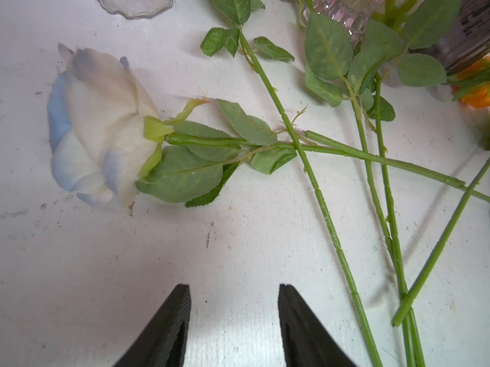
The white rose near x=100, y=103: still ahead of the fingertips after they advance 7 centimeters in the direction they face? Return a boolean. False
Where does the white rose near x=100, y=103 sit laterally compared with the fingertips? 2.2 inches left.
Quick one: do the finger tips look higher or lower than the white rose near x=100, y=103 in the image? Lower.
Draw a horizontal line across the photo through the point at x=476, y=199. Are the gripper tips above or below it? Below.
